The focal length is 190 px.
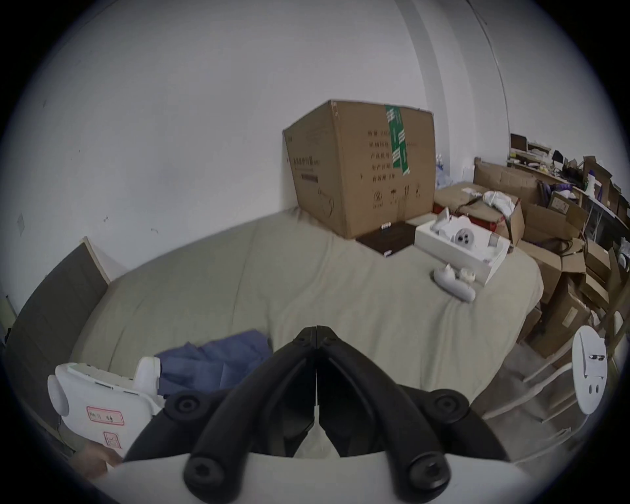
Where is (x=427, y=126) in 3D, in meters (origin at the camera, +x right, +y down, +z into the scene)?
(0.485, -0.543, 0.587)

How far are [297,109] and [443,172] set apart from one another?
3.319ft

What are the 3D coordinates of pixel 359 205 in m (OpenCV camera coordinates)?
(0.160, -0.168, 0.638)

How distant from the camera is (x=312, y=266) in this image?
563mm

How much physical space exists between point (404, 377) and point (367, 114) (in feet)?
2.350

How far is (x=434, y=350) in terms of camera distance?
266 millimetres

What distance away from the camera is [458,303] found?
0.338 m

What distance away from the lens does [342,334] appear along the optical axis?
34.5cm

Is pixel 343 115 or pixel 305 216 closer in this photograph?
pixel 343 115

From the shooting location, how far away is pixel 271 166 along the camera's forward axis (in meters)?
1.016

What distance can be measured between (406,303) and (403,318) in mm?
46

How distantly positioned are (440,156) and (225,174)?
180.1 cm

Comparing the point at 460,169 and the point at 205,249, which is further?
the point at 460,169

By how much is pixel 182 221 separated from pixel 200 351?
88.4 cm

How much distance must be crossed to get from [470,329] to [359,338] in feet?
0.792

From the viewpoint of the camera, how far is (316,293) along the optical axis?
1.512 ft

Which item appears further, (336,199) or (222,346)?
(336,199)

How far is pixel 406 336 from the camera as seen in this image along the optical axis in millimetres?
309

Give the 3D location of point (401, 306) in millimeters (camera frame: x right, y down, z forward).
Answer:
(193, 120, 375)

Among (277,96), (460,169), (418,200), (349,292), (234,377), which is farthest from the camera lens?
(460,169)

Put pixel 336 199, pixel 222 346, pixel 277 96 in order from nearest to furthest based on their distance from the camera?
pixel 222 346, pixel 336 199, pixel 277 96

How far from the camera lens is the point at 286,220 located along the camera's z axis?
0.972 metres

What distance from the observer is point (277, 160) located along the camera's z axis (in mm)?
1014
